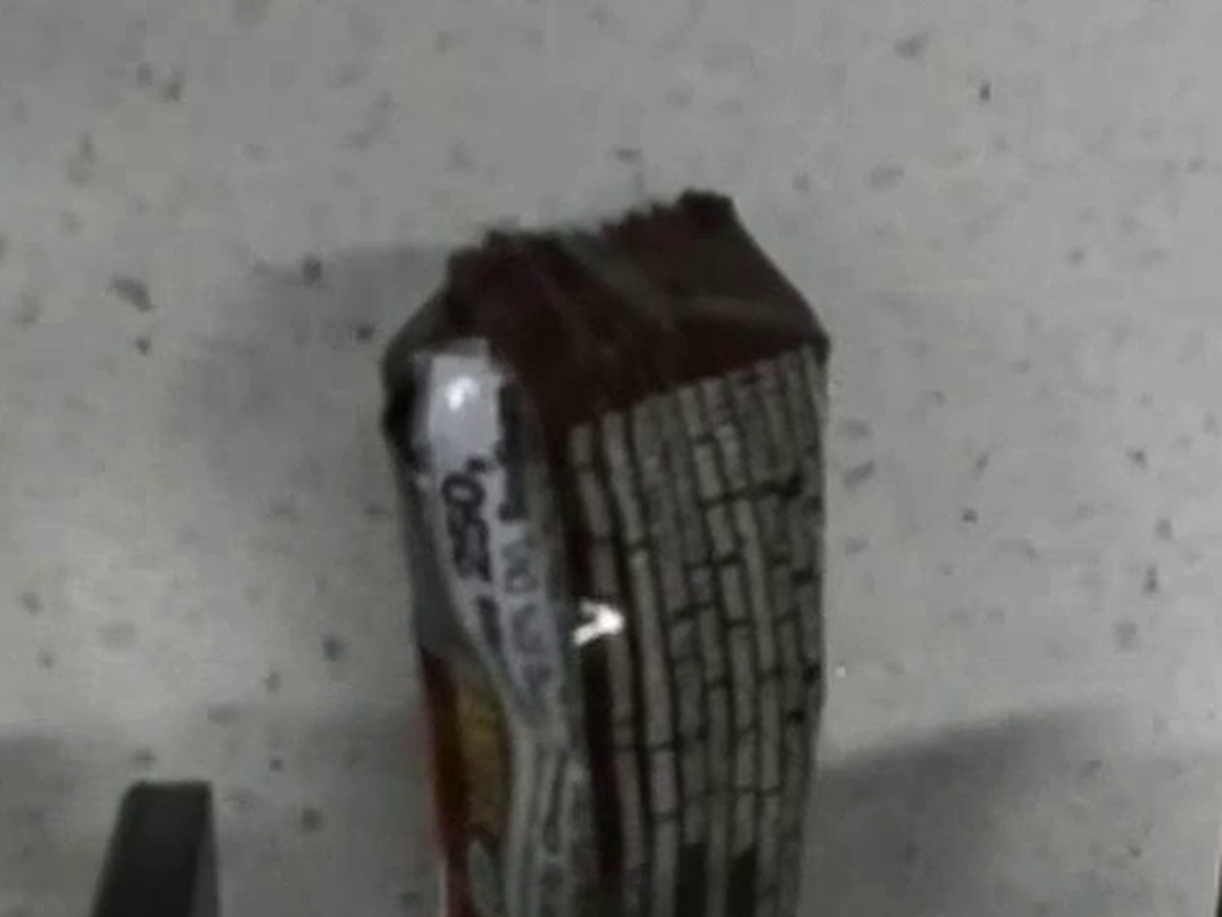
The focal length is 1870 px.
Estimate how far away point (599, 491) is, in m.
0.14
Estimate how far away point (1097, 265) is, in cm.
15.8
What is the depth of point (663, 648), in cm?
14.2
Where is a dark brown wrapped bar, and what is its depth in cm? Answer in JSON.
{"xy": [625, 707], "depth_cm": 14.2}
